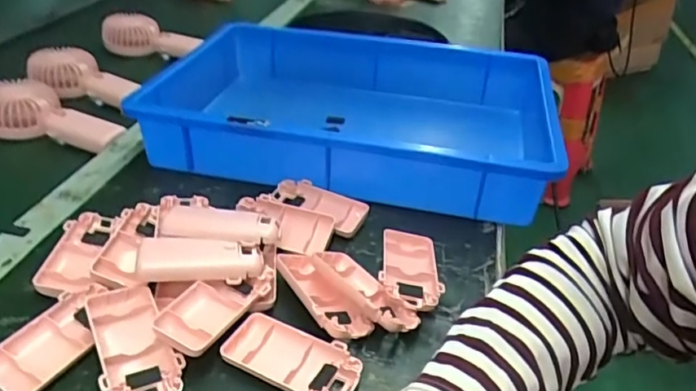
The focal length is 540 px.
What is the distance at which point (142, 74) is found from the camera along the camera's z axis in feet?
2.950

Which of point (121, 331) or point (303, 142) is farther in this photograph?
point (303, 142)

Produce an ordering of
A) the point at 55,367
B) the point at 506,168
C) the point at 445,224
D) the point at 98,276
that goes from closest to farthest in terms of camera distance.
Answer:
the point at 55,367
the point at 98,276
the point at 506,168
the point at 445,224

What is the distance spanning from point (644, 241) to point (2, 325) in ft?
1.435

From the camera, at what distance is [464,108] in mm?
761

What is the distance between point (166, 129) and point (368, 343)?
0.987 feet

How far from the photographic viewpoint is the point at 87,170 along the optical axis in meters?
0.572

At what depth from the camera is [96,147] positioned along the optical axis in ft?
2.056

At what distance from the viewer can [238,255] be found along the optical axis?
42.8cm

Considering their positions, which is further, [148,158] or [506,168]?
[148,158]

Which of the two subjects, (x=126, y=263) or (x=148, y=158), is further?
(x=148, y=158)

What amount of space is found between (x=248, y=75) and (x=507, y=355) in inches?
22.86

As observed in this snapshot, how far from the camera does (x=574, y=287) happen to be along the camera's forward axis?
31.7cm

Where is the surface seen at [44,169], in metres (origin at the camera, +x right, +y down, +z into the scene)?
(-0.366, -0.032, 0.656)

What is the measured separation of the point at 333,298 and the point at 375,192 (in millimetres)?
146

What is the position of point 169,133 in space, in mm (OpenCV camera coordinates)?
(-181, -62, 552)

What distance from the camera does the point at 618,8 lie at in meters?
2.095

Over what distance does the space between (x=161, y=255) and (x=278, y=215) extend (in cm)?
12.7

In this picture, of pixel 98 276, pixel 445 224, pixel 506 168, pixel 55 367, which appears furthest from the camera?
pixel 445 224

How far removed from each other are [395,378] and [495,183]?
20.6 cm

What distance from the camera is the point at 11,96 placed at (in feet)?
2.094

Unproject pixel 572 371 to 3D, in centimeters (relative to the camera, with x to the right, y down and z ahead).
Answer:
(12.8, 10.0, 30.9)

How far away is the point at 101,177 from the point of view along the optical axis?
568 millimetres
